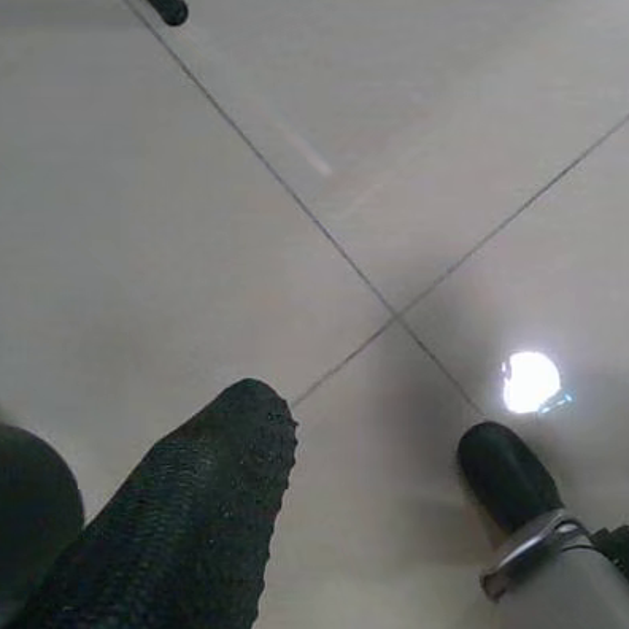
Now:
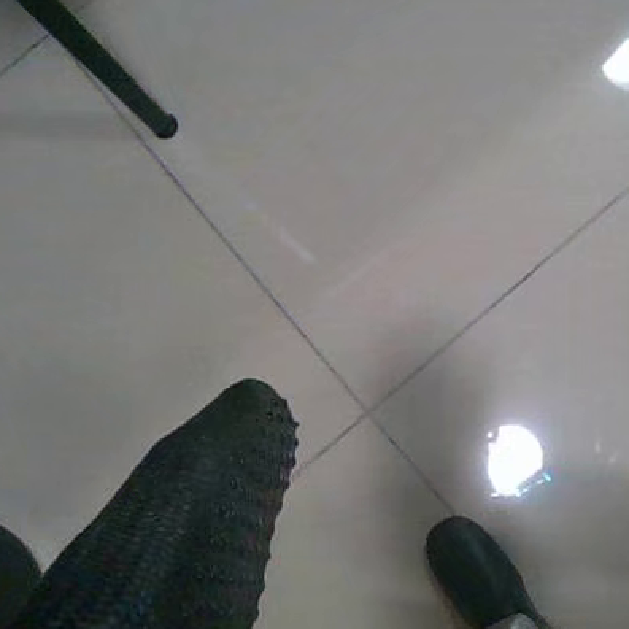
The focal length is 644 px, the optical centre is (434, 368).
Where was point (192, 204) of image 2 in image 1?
[208, 98]
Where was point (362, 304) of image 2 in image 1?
[389, 203]
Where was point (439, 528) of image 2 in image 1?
[470, 434]
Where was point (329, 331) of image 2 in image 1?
[355, 232]
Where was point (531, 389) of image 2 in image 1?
[565, 291]
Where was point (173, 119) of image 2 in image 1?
[183, 5]
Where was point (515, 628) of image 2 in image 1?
[562, 515]
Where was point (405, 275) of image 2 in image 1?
[434, 172]
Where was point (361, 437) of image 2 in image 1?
[390, 342]
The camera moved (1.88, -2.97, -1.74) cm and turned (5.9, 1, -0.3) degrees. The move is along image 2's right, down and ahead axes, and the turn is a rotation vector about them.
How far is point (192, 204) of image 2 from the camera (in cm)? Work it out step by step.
Same point in image 1: (208, 98)
Lens distortion: small
Corrected for the turn = (208, 98) rotated by (-5.9, -1, 0.3) degrees = (205, 170)
Shift in y = 170 - 204 = -34 px
Pixels from centre = 170 - 368 = -198 px
Depth = (focal length · move down - pixels from centre · move ahead) / shift = (644 · (-2.97) - (-198) · (-1.74)) / (-34) = (-1912.68 - 344.52) / (-34) = -2257.2 / (-34) = 66.4 cm
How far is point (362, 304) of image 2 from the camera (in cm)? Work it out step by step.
Same point in image 1: (389, 203)
Lens distortion: small
Corrected for the turn = (389, 203) rotated by (-5.9, -1, 0.3) degrees = (379, 272)
Shift in y = 272 - 304 = -32 px
Pixels from centre = 272 - 368 = -96 px
Depth = (focal length · move down - pixels from centre · move ahead) / shift = (644 · (-2.97) - (-96) · (-1.74)) / (-32) = (-1912.68 - 167.04) / (-32) = -2079.72 / (-32) = 65.0 cm
